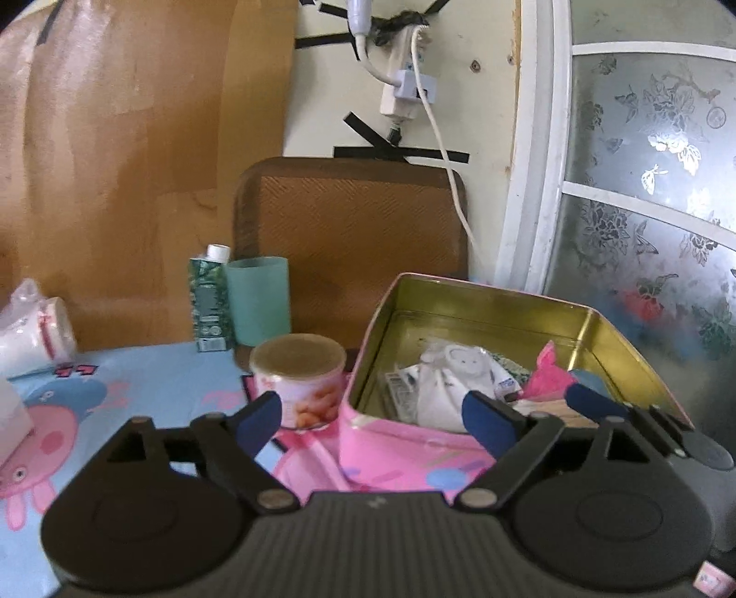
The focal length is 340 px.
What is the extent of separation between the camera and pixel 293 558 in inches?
1.66

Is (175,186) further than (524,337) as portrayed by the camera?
No

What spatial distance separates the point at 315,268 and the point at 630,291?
1.566 feet

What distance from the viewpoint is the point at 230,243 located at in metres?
0.438

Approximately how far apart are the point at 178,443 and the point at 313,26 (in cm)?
51.6

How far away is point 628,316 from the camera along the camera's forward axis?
429mm

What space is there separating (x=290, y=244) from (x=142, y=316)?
0.246 m

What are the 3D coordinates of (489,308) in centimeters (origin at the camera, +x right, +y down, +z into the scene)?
(16.0, -0.9, 47.1)

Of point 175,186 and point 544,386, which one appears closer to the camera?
point 544,386

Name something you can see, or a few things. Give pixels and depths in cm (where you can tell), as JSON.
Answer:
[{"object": "teal cup", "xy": [260, 299], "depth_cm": 39.7}, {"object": "green carton", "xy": [209, 304], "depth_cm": 38.5}, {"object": "white soft toy", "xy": [453, 373], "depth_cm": 29.9}, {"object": "pink-labelled can", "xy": [299, 373], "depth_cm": 27.5}, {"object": "wrapped white roll", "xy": [35, 331]}, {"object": "brown mat", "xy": [354, 239], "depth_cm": 47.7}]

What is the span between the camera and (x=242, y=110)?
14.05 inches

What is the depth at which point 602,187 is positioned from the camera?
43.8 cm

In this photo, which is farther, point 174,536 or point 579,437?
point 579,437

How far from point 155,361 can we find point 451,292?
0.400 meters

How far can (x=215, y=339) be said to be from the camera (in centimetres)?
39.6

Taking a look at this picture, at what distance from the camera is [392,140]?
45.7cm

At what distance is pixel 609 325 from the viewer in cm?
38.7

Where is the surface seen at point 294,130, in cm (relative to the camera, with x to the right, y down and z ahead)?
(-11.2, -25.1, 40.9)
